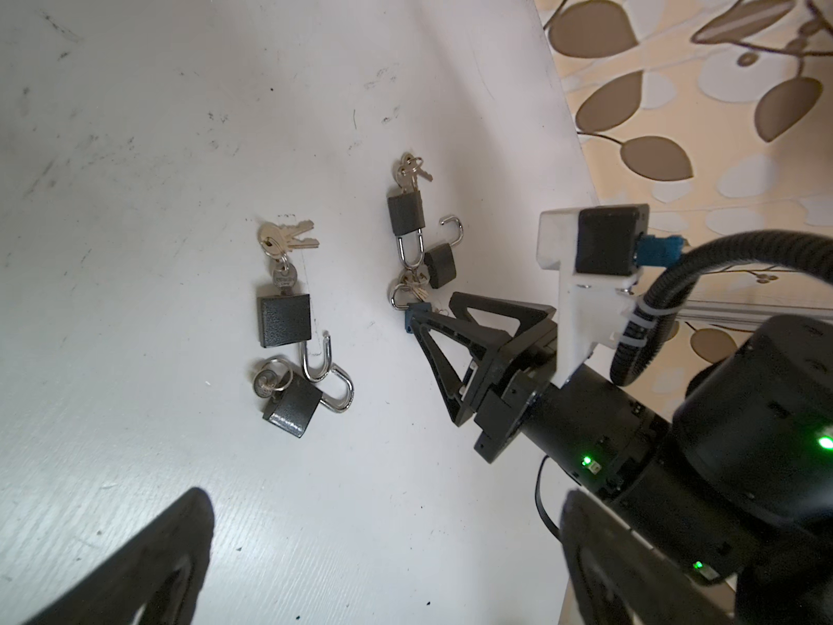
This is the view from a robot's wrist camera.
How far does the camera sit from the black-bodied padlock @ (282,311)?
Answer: Around 21.0 centimetres
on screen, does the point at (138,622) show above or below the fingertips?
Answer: Below
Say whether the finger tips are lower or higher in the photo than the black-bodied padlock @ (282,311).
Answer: Lower
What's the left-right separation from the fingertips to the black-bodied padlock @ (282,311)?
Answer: Left 6.1 centimetres
